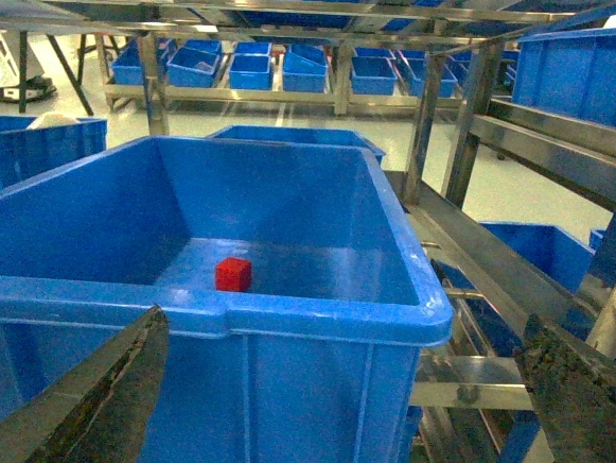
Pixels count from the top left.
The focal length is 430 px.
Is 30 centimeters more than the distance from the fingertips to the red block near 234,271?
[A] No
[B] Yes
A
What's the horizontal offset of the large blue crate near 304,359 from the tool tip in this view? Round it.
Left 1 centimeter.
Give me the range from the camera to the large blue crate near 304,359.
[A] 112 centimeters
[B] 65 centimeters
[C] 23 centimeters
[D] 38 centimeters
C
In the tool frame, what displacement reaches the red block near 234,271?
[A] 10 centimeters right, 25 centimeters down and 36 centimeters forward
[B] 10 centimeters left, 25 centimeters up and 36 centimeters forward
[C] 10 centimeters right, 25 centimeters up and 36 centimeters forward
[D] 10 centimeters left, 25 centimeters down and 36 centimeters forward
D
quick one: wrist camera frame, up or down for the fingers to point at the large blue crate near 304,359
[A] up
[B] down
B
